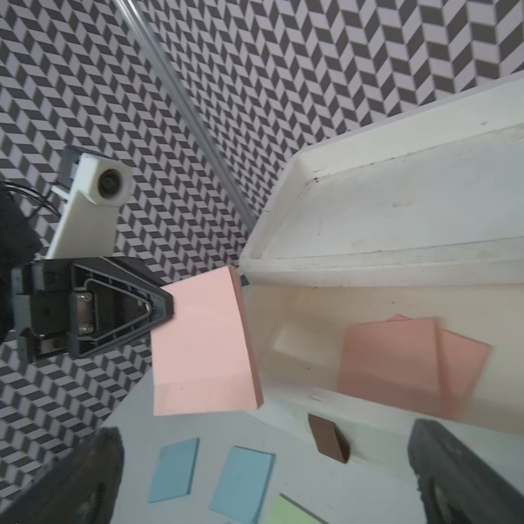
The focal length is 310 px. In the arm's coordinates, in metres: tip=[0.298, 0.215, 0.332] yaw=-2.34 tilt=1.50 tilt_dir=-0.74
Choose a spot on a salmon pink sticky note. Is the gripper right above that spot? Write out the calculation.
Salmon pink sticky note: at (201, 350)
Going straight down, the gripper lands: below the picture
Offset right in the picture ≈ -0.049 m
Offset up in the picture ≈ 0.081 m
Picture right, in the arm's axes = (cos(yaw), sin(yaw)) = (cos(-2.34), sin(-2.34)) = (-0.696, -0.718)
Picture up, in the arm's axes = (-sin(yaw), cos(yaw)) = (0.718, -0.696)
Move = offset right × picture right + offset up × picture up = -0.049 × (-0.696, -0.718) + 0.081 × (0.718, -0.696) = (0.092, -0.021) m
New position = tip + move = (0.298, 0.215) + (0.092, -0.021) = (0.390, 0.194) m
Length of the move = √(0.092² + (-0.021)²) = 0.094 m
Lined up (within 0.02 m)? 0.094 ≥ 0.02, so no
